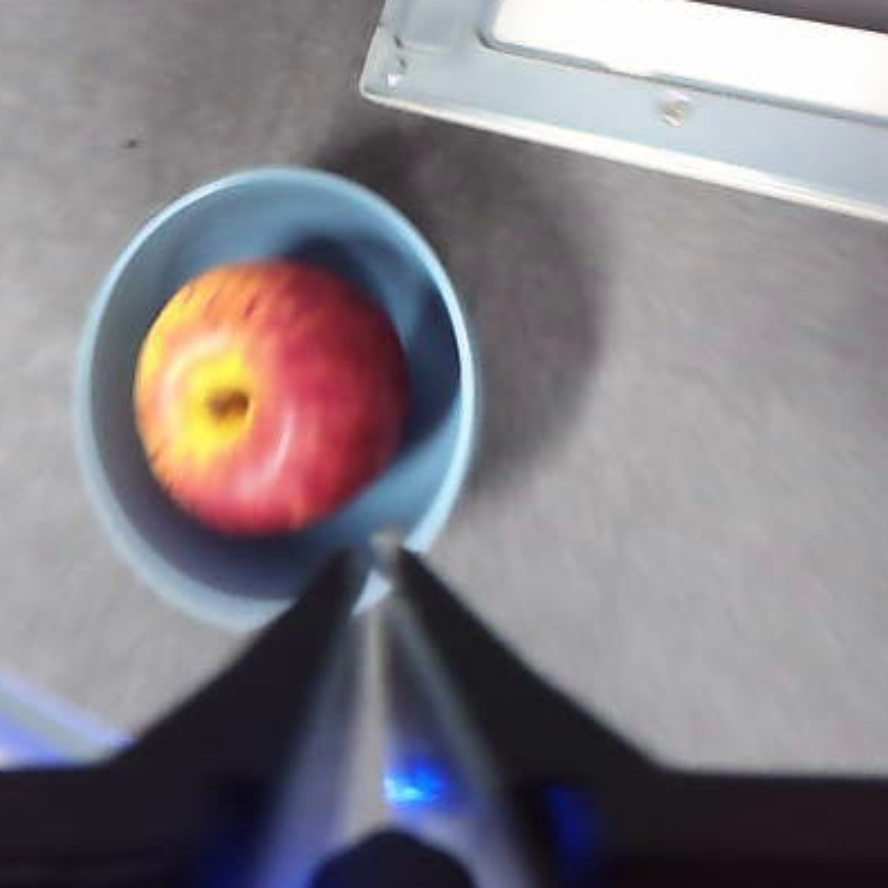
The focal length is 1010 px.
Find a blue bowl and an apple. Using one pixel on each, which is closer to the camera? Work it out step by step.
Blue bowl: pixel (312, 216), depth ≈ 29.0 cm
Apple: pixel (267, 391), depth ≈ 25.8 cm
Comparison: 25.8 < 29.0
Closer to the camera: apple
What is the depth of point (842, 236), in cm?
27.0
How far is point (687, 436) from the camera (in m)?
0.283
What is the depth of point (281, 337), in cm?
25.7
